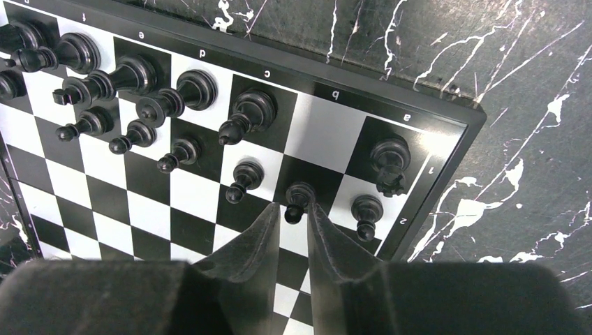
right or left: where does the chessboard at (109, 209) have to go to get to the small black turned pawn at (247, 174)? Right
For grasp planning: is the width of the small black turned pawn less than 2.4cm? Yes
